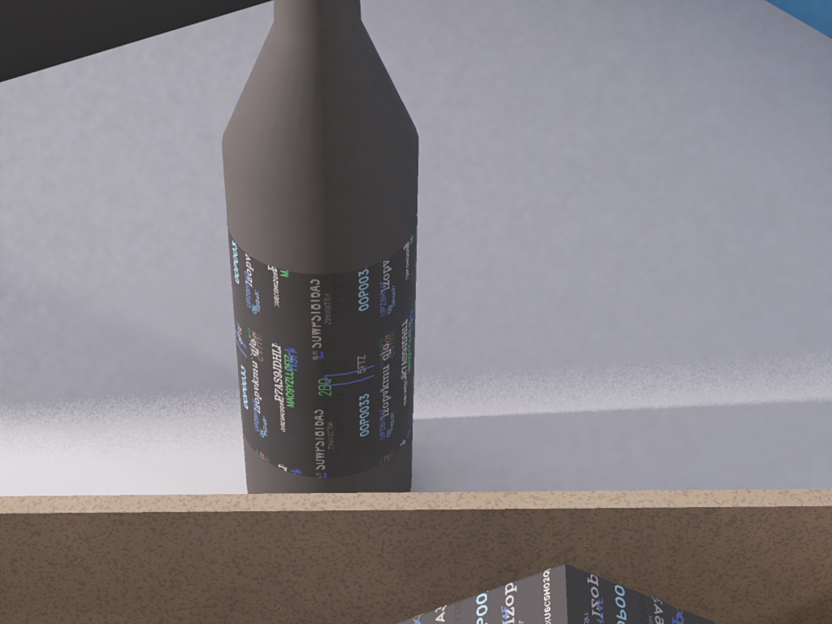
Q1. Can you estimate how far the surface at <568, 136> is from the surface at <314, 485>?
A1. 35.8 centimeters

Q2. Report the depth value at the surface at <36, 586>.
A2. 50.0 centimeters

Q3. Camera-to-surface at <407, 374> range?
A3. 66.7 centimeters

Q4. How distant is the surface at <309, 384> from the surface at <36, 586>?
A4. 17.0 centimeters

Q5. Could you estimate how far the surface at <170, 325> is from the camera?
A5. 81.2 centimeters

Q6. In the actual world, the surface at <170, 325> is how far from the surface at <400, 415>?
A6. 18.5 centimeters

Q7. Please compare the surface at <568, 136> and the surface at <400, 415> and say which is nearer to the camera.
A7. The surface at <400, 415>

